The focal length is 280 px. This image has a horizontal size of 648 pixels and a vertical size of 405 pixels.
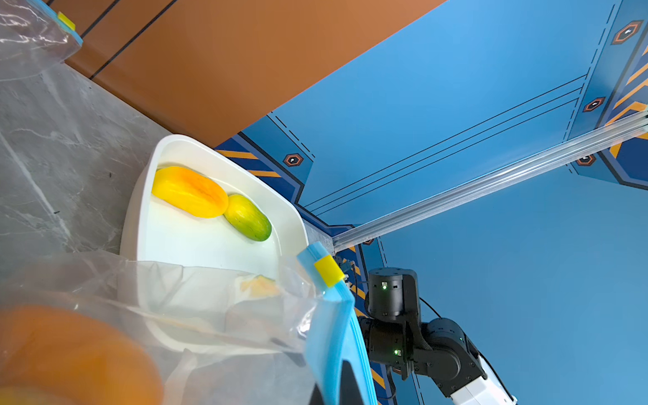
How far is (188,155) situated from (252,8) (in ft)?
0.69

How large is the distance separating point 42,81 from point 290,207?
0.41 m

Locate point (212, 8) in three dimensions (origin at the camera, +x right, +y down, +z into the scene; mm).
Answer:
(-146, -238, 390)

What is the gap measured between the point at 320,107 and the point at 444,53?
0.24 m

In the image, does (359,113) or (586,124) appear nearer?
(359,113)

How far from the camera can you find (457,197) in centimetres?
87.9

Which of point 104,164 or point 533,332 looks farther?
point 533,332

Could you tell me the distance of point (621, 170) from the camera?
714 mm

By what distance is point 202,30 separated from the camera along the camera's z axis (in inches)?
16.14

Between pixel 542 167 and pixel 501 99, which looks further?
pixel 542 167

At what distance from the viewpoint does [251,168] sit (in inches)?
26.18

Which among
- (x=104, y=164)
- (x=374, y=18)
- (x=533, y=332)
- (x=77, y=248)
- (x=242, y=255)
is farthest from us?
(x=533, y=332)

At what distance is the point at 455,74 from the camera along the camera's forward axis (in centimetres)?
53.5

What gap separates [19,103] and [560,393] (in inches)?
42.41

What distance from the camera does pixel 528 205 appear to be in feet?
2.61

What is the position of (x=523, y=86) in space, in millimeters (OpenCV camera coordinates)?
(420, -227, 580)

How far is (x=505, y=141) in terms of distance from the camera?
28.46 inches

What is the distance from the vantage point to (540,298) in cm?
70.2

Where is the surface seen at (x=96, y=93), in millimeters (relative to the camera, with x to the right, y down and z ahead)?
(-318, -142, 418)

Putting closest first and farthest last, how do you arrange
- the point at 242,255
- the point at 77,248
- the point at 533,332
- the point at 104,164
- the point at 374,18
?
the point at 77,248, the point at 104,164, the point at 374,18, the point at 242,255, the point at 533,332

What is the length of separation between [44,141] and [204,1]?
0.806 ft

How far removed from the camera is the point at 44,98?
1.164 feet

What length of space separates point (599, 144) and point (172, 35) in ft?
3.35
